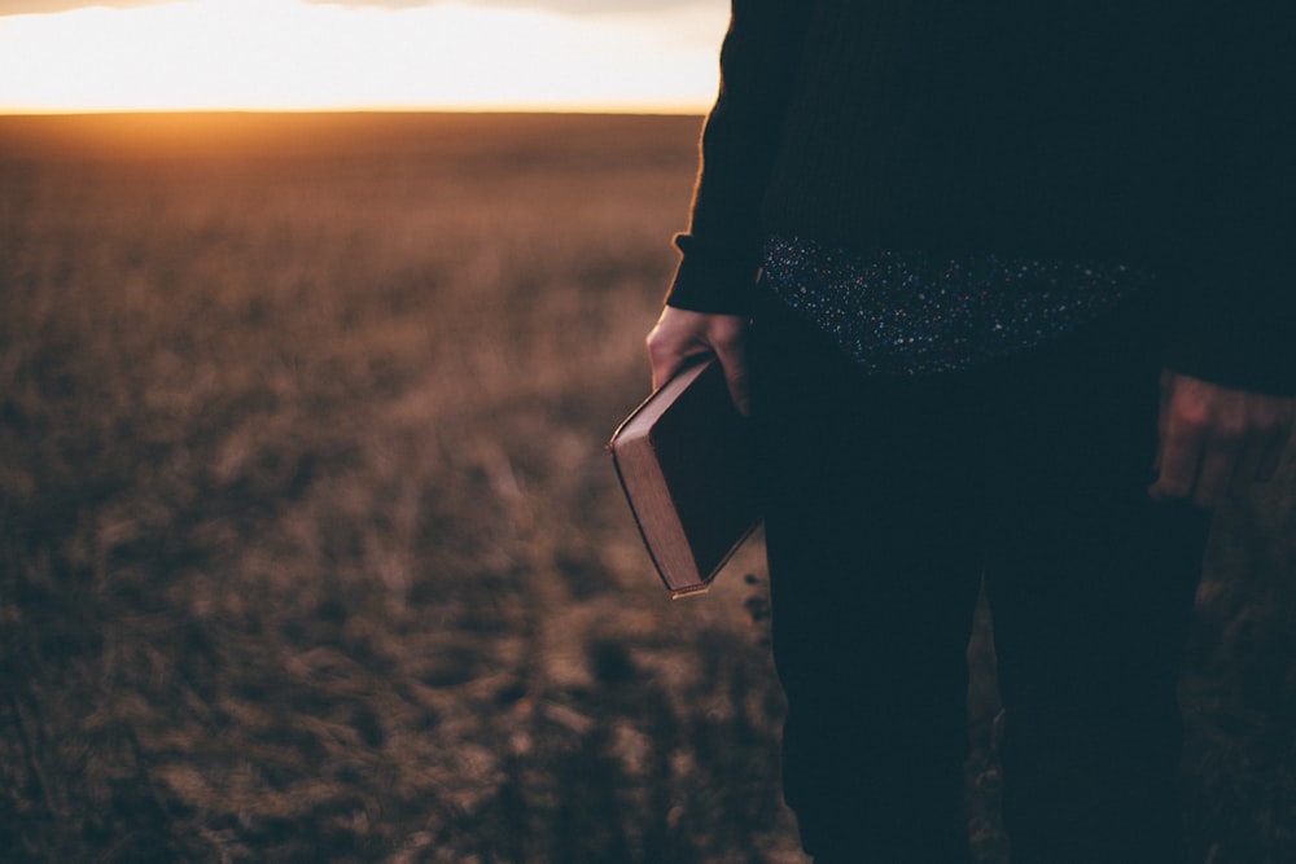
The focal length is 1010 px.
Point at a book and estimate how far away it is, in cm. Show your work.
Pixel: (688, 477)
Endpoints: (686, 368), (694, 591)
Size in the image = √((694 - 686)² + (591 - 368)²) = 223 px
Physical size ≈ 19.0 cm
Depth = focal length · physical size / size in the image = 1010 · 19.0 / 223 = 86.1 cm
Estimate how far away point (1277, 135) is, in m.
0.622
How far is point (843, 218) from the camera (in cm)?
71.4
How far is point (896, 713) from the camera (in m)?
0.834
